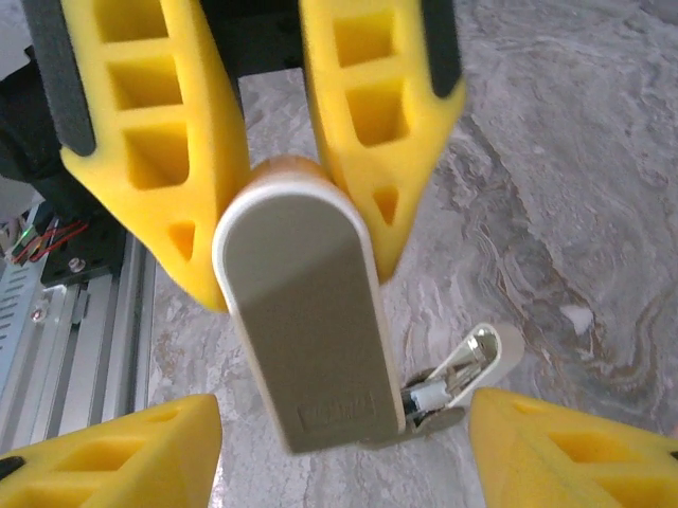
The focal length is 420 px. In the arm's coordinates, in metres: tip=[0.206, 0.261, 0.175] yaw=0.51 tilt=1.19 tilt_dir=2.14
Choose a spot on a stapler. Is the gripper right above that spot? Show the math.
Stapler: at (306, 328)
Going straight down, the gripper lands at: (345, 410)
Error right in the picture ≈ -0.003 m
Error up in the picture ≈ 0.004 m
Picture right, in the arm's axes = (cos(yaw), sin(yaw)) = (cos(0.51), sin(0.51)) = (0.873, 0.488)
Picture up, in the arm's axes = (-sin(yaw), cos(yaw)) = (-0.488, 0.873)
Move = error right * picture right + error up * picture up = -0.003 * (0.873, 0.488) + 0.004 * (-0.488, 0.873) = (-0.005, 0.002) m
New position = tip + move = (0.206, 0.261) + (-0.005, 0.002) = (0.201, 0.263) m
Length of the move = sqrt((-0.005)^2 + 0.002^2) = 0.005 m
Lined up (within 0.02 m)? 0.005 < 0.02, so yes
